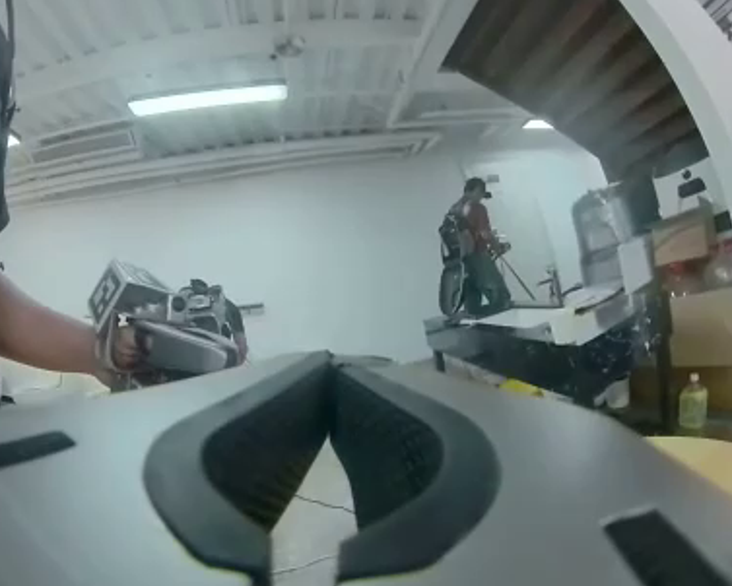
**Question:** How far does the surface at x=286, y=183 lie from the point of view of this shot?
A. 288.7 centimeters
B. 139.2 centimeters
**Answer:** A

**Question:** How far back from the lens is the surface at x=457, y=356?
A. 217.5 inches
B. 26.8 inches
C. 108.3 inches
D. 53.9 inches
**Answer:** D

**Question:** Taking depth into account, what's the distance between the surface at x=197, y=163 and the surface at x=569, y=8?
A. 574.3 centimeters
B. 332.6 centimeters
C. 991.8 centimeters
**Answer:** B

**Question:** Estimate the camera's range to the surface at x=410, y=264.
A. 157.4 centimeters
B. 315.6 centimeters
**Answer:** B

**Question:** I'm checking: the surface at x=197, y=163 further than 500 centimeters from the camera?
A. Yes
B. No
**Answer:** B

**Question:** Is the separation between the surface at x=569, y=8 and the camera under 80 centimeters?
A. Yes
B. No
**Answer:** B

